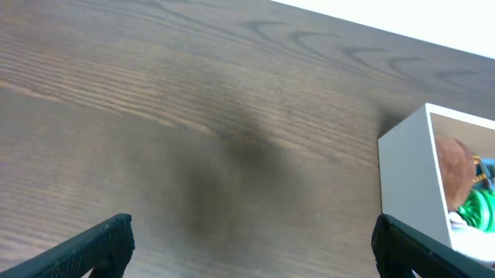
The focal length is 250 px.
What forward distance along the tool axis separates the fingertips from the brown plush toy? 184 millimetres.
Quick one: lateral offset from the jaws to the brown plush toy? Right: 247 millimetres.
